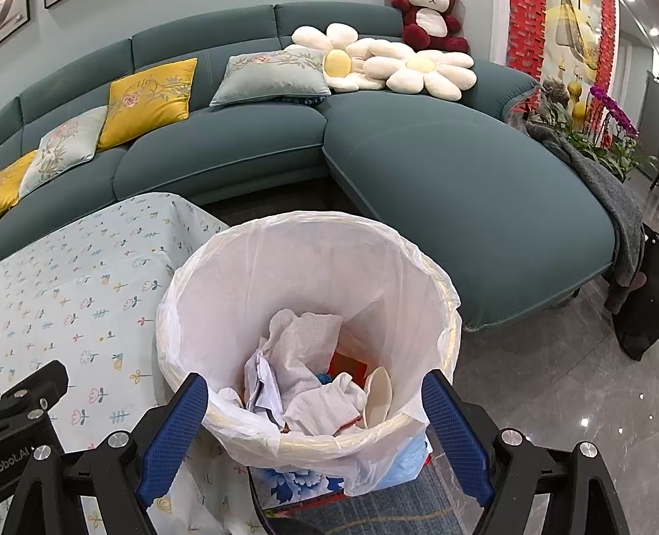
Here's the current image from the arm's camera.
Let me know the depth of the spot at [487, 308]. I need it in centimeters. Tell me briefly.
Somewhere near 40.1 cm.
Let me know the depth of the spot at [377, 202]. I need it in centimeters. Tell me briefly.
Somewhere near 62.1 cm.
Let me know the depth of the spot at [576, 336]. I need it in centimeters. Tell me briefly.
Somewhere near 73.4 cm.
